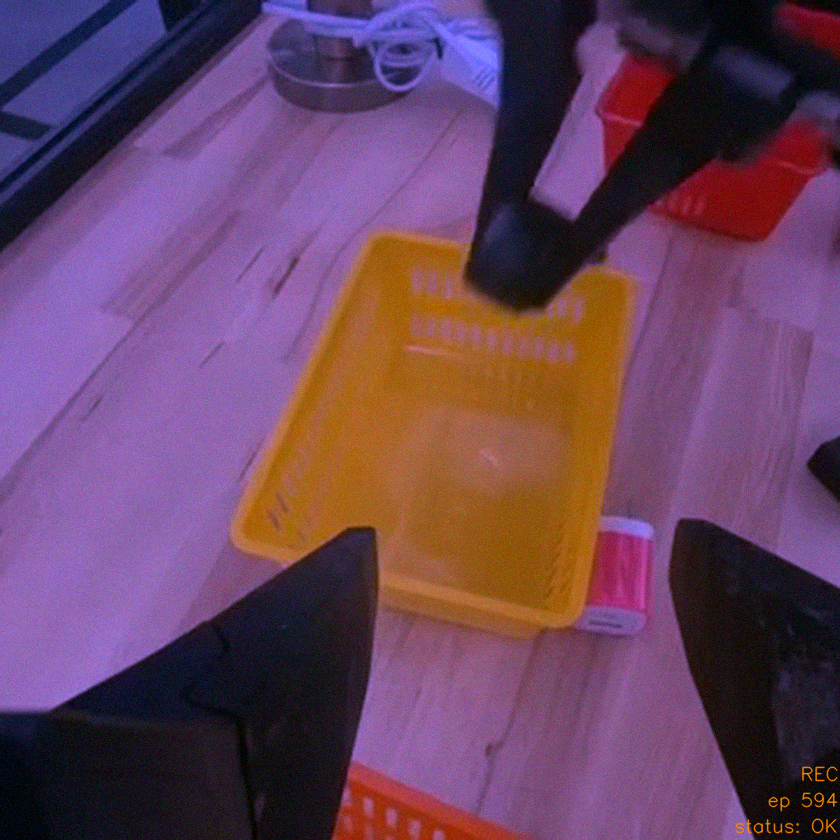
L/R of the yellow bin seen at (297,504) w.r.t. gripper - left
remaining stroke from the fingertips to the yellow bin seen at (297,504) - 15.1 cm
